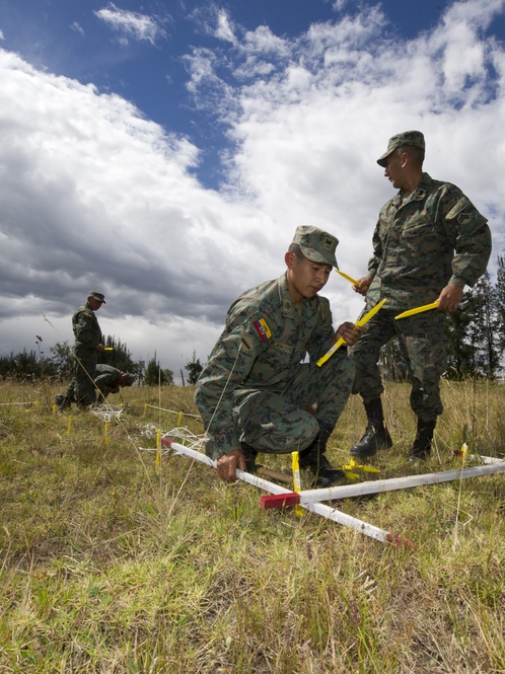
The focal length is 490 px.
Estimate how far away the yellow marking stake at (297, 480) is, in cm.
252.1
